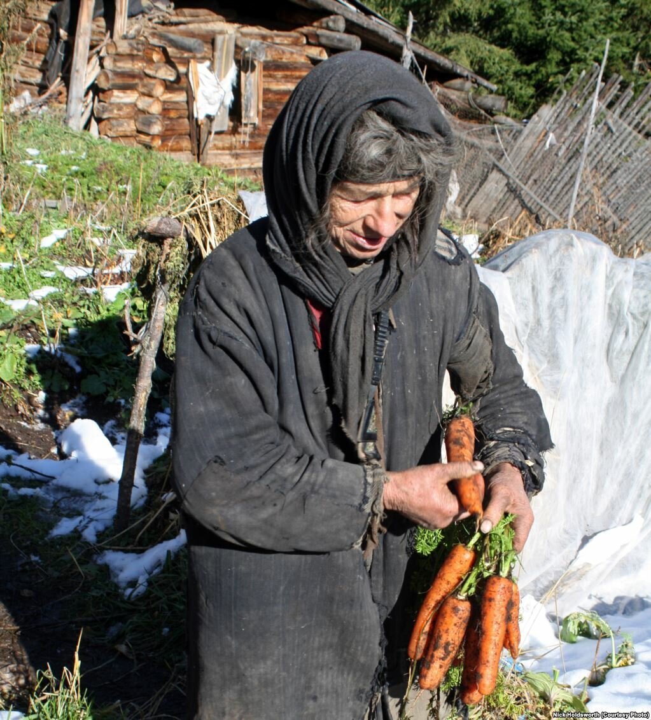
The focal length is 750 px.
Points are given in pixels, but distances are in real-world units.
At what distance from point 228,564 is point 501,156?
9.91 meters

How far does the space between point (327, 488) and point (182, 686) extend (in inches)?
74.7

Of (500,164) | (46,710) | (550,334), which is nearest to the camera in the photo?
(46,710)

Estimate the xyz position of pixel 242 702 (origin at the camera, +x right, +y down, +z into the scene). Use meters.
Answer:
(-0.18, 0.76, 1.65)

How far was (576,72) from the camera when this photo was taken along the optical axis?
17219mm

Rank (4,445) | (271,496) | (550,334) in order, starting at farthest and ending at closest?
(4,445)
(550,334)
(271,496)

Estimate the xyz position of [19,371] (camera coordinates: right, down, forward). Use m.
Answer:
(-2.02, 0.07, 4.92)

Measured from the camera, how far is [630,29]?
18656 millimetres

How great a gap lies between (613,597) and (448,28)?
1867cm

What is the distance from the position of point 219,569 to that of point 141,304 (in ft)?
13.6

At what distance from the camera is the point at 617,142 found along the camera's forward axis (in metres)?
9.12

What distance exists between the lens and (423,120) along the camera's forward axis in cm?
145

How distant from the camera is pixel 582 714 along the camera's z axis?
2.75 meters

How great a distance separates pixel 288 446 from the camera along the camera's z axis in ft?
5.01

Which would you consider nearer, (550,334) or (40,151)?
(550,334)

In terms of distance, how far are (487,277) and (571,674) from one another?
1.81 metres

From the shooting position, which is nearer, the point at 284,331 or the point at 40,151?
the point at 284,331

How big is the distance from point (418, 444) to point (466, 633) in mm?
512

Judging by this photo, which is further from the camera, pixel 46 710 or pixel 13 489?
pixel 13 489

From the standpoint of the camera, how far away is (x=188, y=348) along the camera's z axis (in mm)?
1508

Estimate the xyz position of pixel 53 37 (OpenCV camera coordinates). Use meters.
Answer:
(-3.75, -4.44, 10.28)

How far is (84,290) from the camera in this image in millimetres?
5543

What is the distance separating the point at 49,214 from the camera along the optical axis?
680 centimetres
